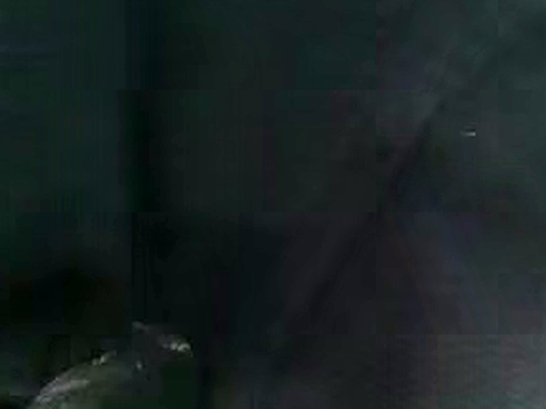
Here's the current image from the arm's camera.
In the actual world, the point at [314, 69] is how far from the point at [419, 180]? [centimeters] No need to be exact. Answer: approx 2 cm
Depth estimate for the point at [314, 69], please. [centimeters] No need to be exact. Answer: Estimated at 10 cm.
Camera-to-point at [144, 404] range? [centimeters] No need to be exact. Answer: Estimated at 8 cm.
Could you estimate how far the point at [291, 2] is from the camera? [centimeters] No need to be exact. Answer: 9 cm from the camera.
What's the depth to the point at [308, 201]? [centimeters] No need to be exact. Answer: 10 cm from the camera.
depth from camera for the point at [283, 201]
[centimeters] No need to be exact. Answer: Roughly 10 cm.
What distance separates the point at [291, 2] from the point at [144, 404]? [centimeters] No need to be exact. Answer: About 5 cm.
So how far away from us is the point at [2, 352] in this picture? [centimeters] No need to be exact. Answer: Somewhere near 9 cm.
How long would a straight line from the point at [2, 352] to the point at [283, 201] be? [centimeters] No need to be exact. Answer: About 4 cm, straight-line.
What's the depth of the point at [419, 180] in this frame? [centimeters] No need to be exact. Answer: Roughly 11 cm.
